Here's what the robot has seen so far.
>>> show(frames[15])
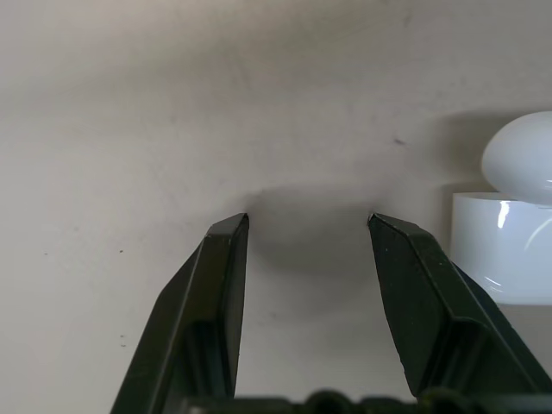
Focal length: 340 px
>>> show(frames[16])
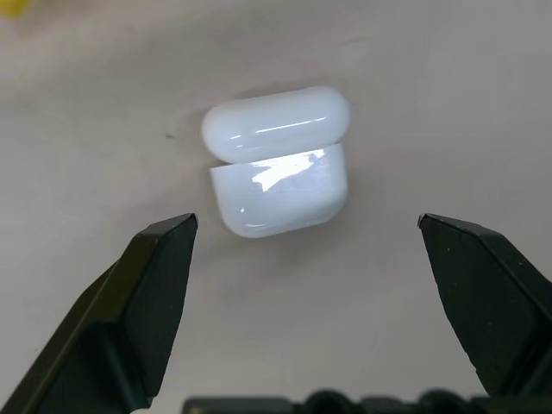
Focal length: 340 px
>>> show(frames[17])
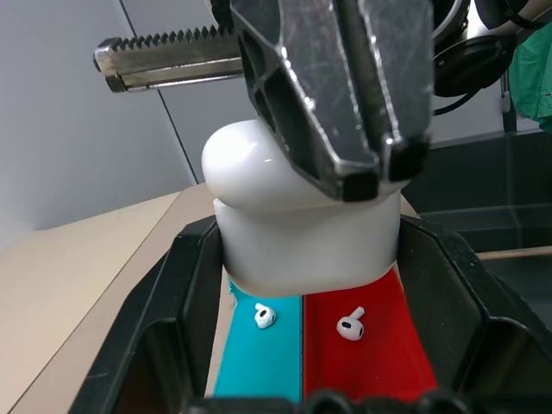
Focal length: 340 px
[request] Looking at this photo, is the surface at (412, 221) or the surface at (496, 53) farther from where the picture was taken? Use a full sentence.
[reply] Of the pair the surface at (412, 221) and the surface at (496, 53), the one farther out is the surface at (496, 53).
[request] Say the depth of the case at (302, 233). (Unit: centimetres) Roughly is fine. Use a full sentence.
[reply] The distance from the camera to the case at (302, 233) is 9 centimetres.
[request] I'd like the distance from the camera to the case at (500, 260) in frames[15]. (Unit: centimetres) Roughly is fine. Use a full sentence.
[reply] Seen from the camera, the case at (500, 260) in frames[15] lies at a depth of 9 centimetres.
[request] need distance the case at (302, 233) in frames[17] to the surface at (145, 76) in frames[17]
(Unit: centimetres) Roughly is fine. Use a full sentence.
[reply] The real-world distance between the case at (302, 233) in frames[17] and the surface at (145, 76) in frames[17] is approximately 6 centimetres.
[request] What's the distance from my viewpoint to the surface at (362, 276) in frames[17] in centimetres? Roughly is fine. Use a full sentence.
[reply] The camera is separated from the surface at (362, 276) in frames[17] by 9 centimetres.
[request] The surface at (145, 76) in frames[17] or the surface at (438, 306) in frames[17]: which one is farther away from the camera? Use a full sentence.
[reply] Between the surface at (145, 76) in frames[17] and the surface at (438, 306) in frames[17], the one lying at greater depth is the surface at (145, 76) in frames[17].
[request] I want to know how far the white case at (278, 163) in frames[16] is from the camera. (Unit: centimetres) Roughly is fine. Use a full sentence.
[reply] The scene depth at the white case at (278, 163) in frames[16] is 12 centimetres.
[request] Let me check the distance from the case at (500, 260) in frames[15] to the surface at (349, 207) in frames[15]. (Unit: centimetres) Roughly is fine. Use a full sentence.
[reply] From the case at (500, 260) in frames[15] to the surface at (349, 207) in frames[15] it is 4 centimetres.
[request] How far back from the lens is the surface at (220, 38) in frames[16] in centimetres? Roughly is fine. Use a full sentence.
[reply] Relative to the camera, the surface at (220, 38) in frames[16] sits at a depth of 12 centimetres.
